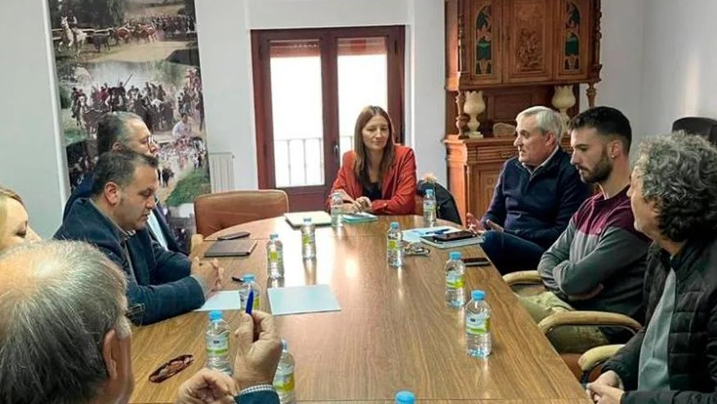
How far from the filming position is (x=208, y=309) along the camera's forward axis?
7.43 ft

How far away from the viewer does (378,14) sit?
5964mm

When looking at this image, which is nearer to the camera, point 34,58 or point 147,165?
point 147,165

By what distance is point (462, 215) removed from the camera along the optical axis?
228 inches

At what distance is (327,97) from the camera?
20.0ft

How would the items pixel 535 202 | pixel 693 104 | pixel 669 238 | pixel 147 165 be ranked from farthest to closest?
pixel 693 104
pixel 535 202
pixel 147 165
pixel 669 238

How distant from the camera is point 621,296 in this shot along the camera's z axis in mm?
2577

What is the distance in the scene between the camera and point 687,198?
1.75 metres

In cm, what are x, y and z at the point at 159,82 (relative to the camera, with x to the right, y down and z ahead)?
(-138, -83, 482)

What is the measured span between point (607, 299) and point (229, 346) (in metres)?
1.44

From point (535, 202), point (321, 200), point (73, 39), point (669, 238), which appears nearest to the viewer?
point (669, 238)

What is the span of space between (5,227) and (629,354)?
1.72 meters

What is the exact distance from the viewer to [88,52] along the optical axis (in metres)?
4.37

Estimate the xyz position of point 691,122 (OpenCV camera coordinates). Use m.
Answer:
(2.34, -0.56, 5.15)

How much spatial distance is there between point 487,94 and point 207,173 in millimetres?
2464

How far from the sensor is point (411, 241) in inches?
124

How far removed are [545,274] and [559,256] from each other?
11cm

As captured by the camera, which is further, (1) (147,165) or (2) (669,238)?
(1) (147,165)

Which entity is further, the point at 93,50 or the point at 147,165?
the point at 93,50

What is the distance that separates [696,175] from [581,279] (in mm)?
863

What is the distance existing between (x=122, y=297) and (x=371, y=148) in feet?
10.7

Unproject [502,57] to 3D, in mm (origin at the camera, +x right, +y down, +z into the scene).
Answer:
(1129, -1136, 5651)

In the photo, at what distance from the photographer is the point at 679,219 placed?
1754 mm
